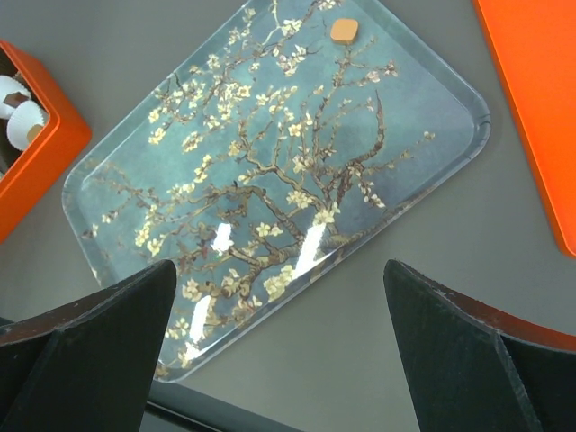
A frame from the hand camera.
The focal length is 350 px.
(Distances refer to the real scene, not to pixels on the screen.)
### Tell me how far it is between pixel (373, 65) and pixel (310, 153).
113 mm

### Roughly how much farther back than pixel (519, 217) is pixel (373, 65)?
58 mm

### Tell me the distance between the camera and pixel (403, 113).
354 mm

